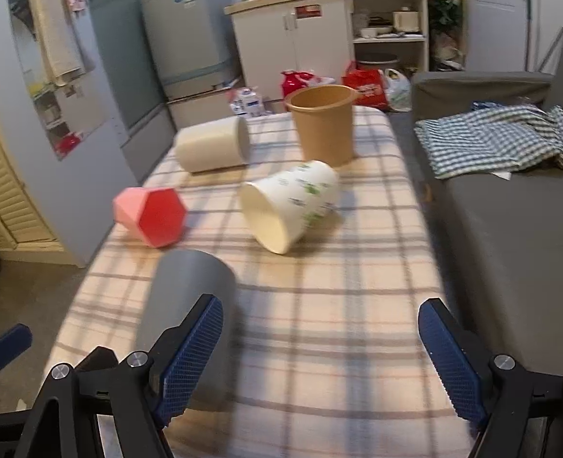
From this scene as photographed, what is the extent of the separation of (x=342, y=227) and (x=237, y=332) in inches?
5.66

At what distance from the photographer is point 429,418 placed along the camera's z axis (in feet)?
0.478

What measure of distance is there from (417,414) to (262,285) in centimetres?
16.6

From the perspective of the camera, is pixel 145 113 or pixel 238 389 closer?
pixel 238 389

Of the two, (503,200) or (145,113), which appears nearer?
(503,200)

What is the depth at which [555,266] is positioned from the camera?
371 mm

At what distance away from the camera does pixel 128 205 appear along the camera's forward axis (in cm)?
31.1

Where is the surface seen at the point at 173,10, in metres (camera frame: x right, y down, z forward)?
(-0.714, -1.304, 1.370)

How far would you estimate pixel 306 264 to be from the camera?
268 millimetres

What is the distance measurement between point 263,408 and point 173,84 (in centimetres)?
203.5

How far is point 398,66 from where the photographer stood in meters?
1.670

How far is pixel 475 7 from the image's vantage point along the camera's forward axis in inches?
44.71

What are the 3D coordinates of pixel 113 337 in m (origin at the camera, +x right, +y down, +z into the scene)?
(-0.169, 0.106, 0.247)

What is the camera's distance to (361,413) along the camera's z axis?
0.531ft

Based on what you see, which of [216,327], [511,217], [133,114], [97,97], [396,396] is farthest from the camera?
[133,114]

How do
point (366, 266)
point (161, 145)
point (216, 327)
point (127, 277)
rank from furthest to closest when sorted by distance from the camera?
point (161, 145) → point (127, 277) → point (366, 266) → point (216, 327)

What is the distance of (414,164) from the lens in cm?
114.7

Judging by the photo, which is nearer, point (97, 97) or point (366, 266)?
point (366, 266)

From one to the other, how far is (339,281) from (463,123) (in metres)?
0.760

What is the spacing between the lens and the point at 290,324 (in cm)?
22.7

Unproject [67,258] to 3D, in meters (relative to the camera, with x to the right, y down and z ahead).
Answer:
(-1.050, 0.151, 1.168)

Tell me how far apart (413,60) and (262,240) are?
1.988 m
